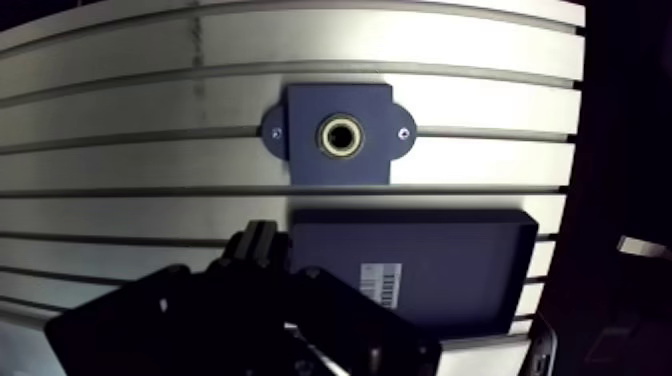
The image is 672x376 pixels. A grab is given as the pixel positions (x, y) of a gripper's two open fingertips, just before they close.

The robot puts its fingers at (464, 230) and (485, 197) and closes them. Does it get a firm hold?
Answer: Yes

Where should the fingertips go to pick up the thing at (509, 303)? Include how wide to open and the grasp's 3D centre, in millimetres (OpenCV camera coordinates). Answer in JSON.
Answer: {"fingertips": [[471, 232], [475, 194]], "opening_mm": 34, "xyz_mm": [122, 14, 315]}

